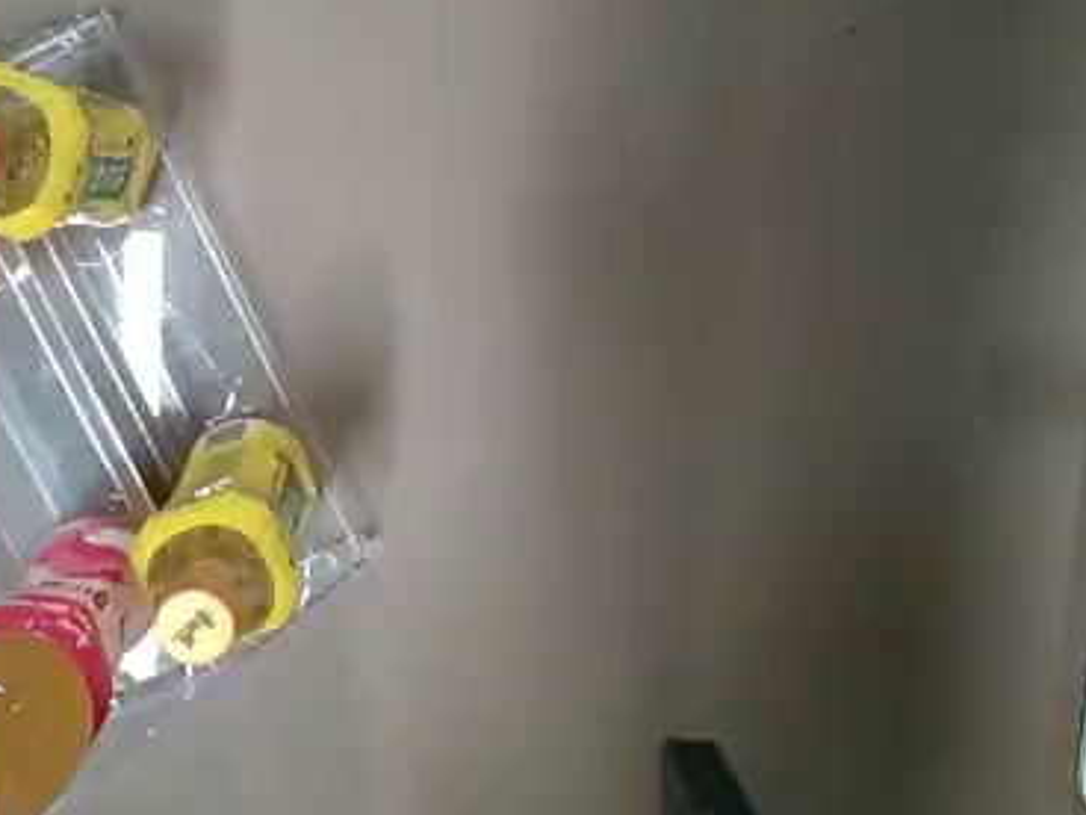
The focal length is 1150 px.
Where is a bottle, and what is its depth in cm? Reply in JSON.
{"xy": [216, 559], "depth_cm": 43.9}
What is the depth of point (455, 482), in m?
0.63
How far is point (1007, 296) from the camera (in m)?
0.61
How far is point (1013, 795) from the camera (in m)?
0.66
